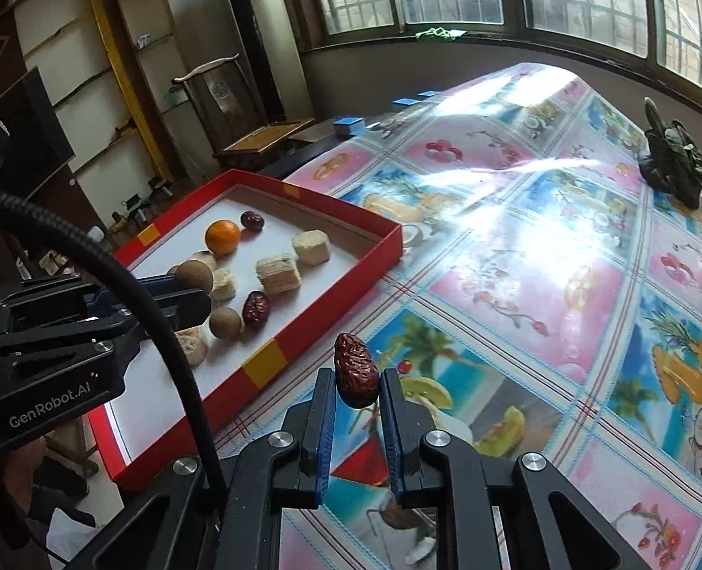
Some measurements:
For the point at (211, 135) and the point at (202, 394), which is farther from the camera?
point at (211, 135)
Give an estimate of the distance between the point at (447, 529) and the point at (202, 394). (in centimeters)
18
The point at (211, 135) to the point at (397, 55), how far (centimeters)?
108
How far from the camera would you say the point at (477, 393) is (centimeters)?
16
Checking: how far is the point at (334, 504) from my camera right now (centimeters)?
13
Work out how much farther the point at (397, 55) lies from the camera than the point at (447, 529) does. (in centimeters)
122
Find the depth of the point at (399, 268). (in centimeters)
24
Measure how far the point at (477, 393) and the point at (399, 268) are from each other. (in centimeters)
12
